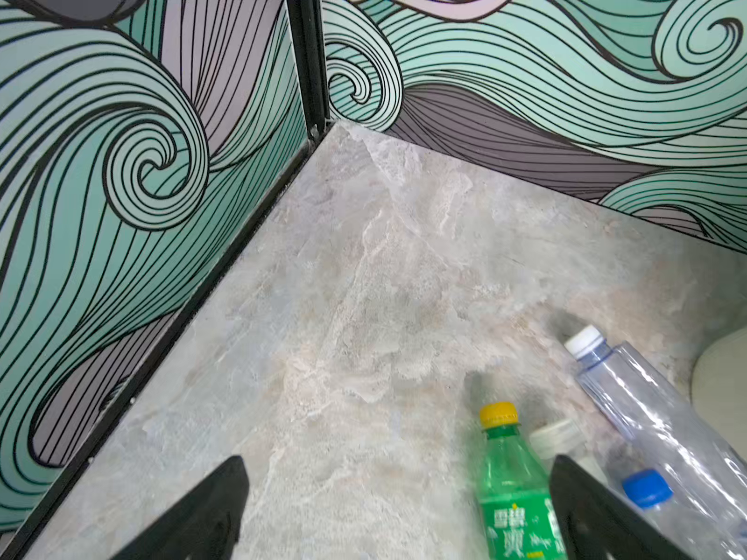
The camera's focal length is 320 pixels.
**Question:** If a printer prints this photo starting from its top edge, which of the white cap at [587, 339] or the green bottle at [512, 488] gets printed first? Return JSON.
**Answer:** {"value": "the white cap"}

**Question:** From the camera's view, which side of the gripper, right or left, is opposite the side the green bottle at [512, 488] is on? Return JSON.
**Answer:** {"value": "left"}

